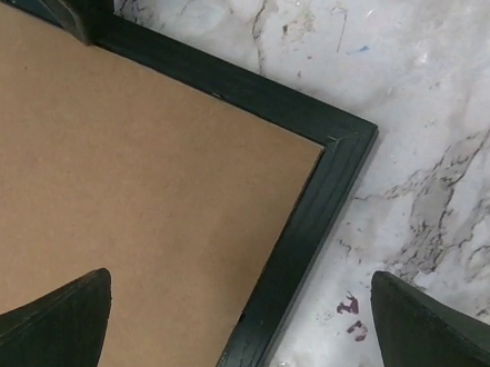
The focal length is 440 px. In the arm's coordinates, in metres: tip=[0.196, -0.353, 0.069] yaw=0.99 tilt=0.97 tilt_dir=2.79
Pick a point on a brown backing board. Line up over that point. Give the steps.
Brown backing board: pixel (60, 160)
Going straight down, the gripper lands at: (278, 274)
Error right in the image ≈ -0.115 m
Error up in the image ≈ 0.057 m
Image right, in the arm's axes = (cos(yaw), sin(yaw)) = (cos(0.99), sin(0.99)) = (0.549, 0.836)
Image up, in the arm's axes = (-sin(yaw), cos(yaw)) = (-0.836, 0.549)
Move = error right * image right + error up * image up = -0.115 * (0.549, 0.836) + 0.057 * (-0.836, 0.549) = (-0.111, -0.065) m
Target = tip + move = (0.196, -0.353) + (-0.111, -0.065) = (0.085, -0.418) m
Length of the move = sqrt((-0.111)^2 + (-0.065)^2) = 0.129 m
Lined up already (within 0.02 m)? 0.129 >= 0.02, so no
